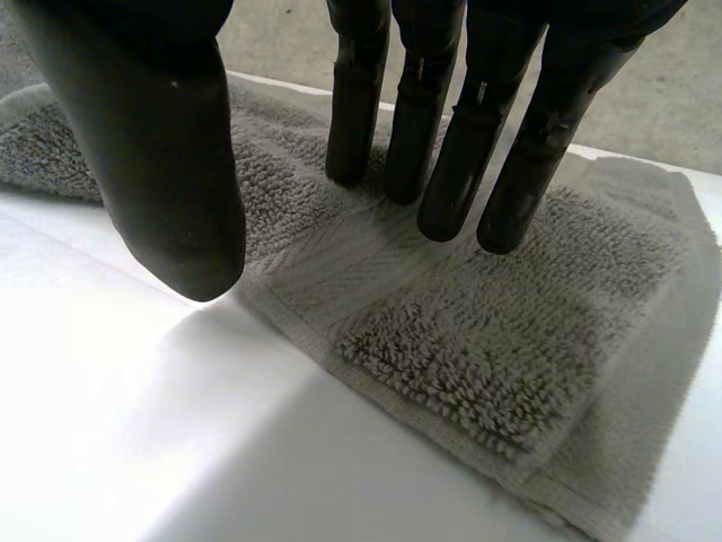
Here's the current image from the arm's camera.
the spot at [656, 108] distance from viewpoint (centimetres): 49
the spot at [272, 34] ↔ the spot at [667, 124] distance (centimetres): 55
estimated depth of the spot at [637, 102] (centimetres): 50
